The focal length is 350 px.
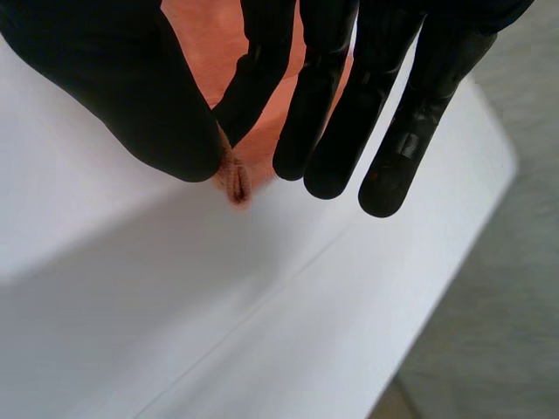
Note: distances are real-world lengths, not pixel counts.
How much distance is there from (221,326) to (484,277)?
76.0 centimetres

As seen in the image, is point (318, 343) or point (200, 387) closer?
point (200, 387)

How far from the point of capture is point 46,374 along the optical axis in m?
0.178

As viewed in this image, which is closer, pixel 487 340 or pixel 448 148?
pixel 448 148

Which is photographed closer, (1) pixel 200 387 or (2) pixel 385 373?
(1) pixel 200 387

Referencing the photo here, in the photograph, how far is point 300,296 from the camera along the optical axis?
276mm

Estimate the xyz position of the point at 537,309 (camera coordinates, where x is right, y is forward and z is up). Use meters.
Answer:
(0.564, 0.736, -0.222)

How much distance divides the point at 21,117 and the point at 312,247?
0.222 meters

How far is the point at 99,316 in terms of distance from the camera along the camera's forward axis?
198mm

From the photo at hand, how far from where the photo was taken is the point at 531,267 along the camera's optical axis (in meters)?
0.705

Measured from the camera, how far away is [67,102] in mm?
216

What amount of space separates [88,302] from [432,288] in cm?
32.9

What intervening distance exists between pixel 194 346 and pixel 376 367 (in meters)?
0.169

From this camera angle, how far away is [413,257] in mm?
366

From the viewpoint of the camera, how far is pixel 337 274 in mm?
303

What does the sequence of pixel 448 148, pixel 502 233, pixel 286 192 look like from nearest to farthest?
pixel 286 192, pixel 448 148, pixel 502 233

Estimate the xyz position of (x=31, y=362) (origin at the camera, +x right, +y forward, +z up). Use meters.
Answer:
(-0.126, 0.176, -0.081)

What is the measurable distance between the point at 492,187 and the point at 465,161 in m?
0.073

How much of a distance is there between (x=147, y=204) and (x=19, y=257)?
75 millimetres

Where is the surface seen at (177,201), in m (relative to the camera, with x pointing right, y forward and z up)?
(-0.069, 0.241, 0.004)

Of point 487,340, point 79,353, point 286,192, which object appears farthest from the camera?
point 487,340

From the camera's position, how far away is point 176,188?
9.57 inches

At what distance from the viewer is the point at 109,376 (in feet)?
0.632
